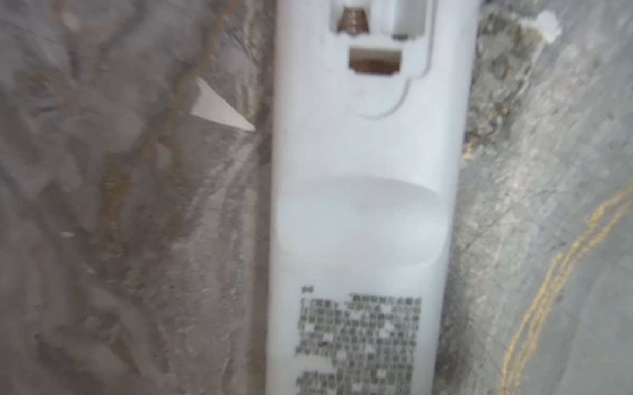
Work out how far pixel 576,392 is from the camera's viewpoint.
Around 10.8 cm.
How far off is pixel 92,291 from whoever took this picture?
Its depth is about 11.9 cm.
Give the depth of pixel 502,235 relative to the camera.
It's about 10.4 cm away.
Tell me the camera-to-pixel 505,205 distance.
The depth is 10.3 cm.
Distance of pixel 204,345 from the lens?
Looks like 11.8 cm.
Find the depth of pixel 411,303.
That's 9.0 cm.
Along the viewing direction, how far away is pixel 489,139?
It's roughly 10.2 cm from the lens.
